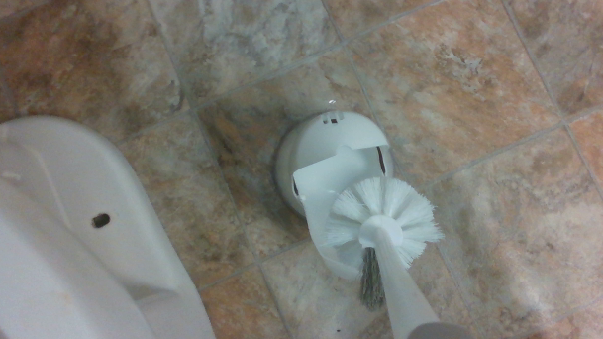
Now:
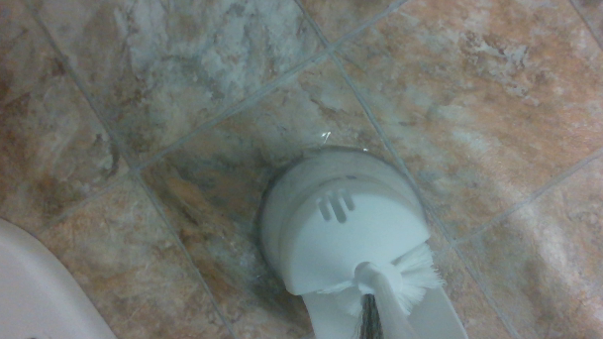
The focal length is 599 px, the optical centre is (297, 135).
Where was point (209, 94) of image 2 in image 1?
[254, 63]
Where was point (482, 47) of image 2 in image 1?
[450, 55]
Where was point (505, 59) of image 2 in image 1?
[465, 66]
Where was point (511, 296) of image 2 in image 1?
[449, 234]
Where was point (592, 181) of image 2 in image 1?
[517, 160]
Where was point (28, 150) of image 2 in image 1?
[123, 83]
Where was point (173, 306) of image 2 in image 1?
[205, 209]
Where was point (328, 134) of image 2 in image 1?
[333, 102]
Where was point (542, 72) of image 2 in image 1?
[490, 79]
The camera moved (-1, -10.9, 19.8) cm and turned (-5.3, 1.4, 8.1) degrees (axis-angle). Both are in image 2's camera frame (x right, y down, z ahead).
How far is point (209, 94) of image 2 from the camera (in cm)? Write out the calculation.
In image 1: (254, 63)
Lens distortion: small
With the camera's turn undone = (254, 63) rotated by (5.3, -1.4, -8.1) degrees = (225, 14)
Parallax in y = 14 - 94 = -80 px
Pixels from centre = 14 - 135 = -121 px
Depth = (focal length * move down - pixels from centre * move ahead) / parallax = (599 * (-10.9) - (-121) * 19.8) / (-80) = (-6529.1 - (-2395.8)) / (-80) = -4133.3 / (-80) = 51.7 cm
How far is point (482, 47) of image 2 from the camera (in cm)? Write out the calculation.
In image 1: (450, 55)
Lens distortion: small
With the camera's turn undone = (450, 55) rotated by (5.3, -1.4, -8.1) degrees = (420, -22)
Parallax in y = -22 - 47 = -69 px
Pixels from centre = -22 - 135 = -157 px
Depth = (focal length * move down - pixels from centre * move ahead) / parallax = (599 * (-10.9) - (-157) * 19.8) / (-69) = (-6529.1 - (-3108.6)) / (-69) = -3420.5 / (-69) = 49.6 cm
